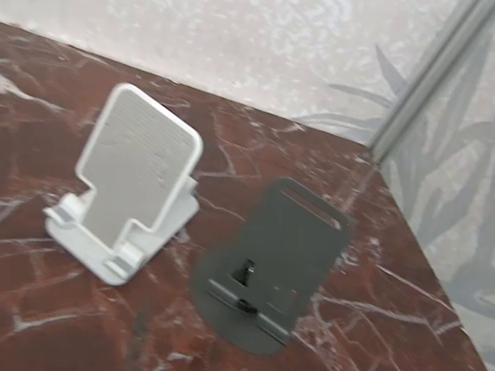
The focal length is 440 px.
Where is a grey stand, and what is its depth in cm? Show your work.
Position in the image: (260, 276)
Endpoints: (221, 335), (310, 192)
Span in pixels = √((310 - 221)² + (335 - 192)²) = 168 px
Physical span ≈ 11.0 cm
Depth = focal length × physical span / span in pixels = 440 × 11.0 / 168 = 28.8 cm
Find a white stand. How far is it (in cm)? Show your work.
Position in the image: (116, 222)
Endpoints: (76, 257), (178, 118)
Span in pixels = √((178 - 76)² + (257 - 118)²) = 172 px
Physical span ≈ 10.7 cm
Depth = focal length × physical span / span in pixels = 440 × 10.7 / 172 = 27.4 cm
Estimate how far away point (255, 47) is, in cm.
54.2
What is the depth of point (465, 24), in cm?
52.4
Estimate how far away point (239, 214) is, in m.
0.38
